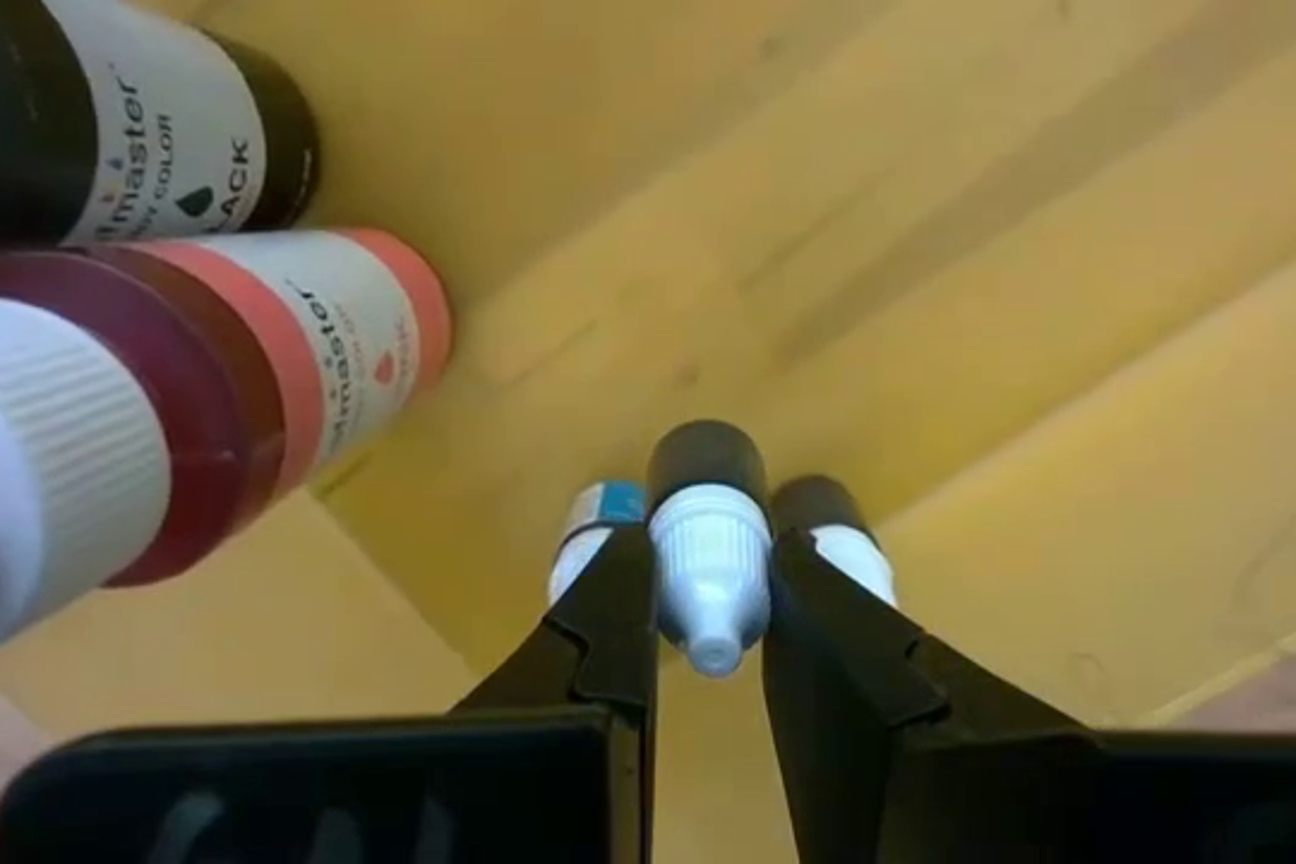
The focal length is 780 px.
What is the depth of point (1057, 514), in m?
0.157
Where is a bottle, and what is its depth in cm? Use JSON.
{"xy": [27, 452], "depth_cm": 5.8}
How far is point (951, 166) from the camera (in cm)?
13.9
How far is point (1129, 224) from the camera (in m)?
0.141
